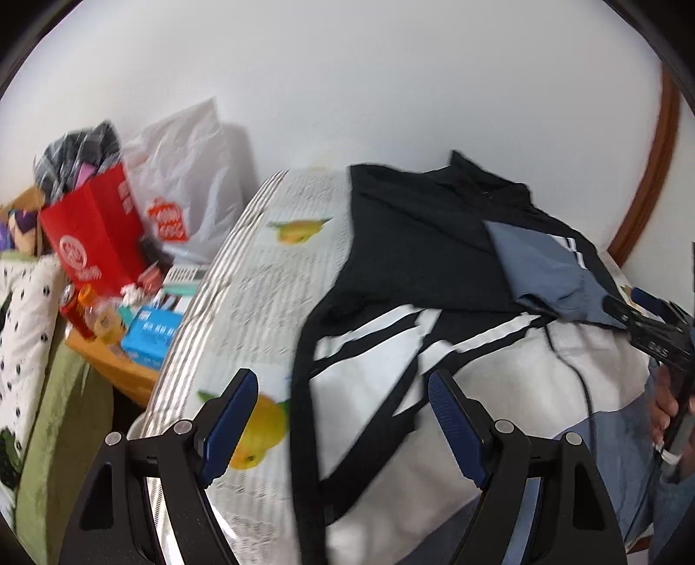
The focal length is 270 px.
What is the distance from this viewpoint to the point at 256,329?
23.9 centimetres

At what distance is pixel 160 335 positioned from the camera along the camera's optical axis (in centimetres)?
33.1

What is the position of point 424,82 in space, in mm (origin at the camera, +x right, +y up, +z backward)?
(137, 373, -334)

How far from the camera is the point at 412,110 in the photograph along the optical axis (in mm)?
378

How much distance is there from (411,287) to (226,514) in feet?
0.844

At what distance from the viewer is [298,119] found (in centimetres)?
40.8

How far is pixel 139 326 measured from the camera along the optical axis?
0.338 metres

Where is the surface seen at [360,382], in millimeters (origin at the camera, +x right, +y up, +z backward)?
(11, -58, -183)

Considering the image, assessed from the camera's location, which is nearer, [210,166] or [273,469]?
[273,469]

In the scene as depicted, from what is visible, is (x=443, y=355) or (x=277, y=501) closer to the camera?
(x=277, y=501)

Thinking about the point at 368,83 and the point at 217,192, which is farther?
the point at 217,192

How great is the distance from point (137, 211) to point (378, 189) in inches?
18.59

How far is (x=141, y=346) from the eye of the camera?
1.035ft

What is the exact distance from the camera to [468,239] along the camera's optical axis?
33.0 centimetres

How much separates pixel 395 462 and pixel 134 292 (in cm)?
53.9

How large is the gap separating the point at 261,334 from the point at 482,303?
0.221m

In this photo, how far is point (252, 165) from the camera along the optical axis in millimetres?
476

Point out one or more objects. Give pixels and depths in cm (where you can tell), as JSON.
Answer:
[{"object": "small wooden table", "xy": [109, 361]}, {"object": "white wall", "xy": [348, 78], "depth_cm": 34.4}, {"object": "bed", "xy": [261, 270], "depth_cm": 28.8}]
